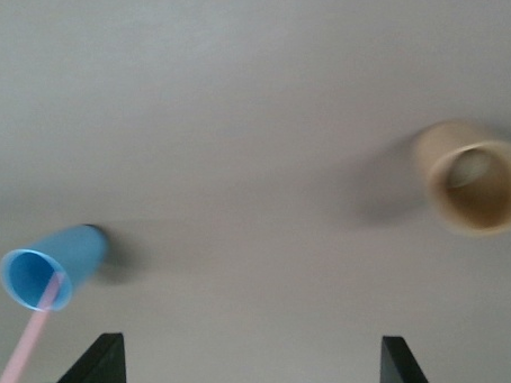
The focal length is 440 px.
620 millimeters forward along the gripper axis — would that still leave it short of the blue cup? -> no
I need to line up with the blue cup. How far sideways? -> It comes to 239 millimeters to the left.
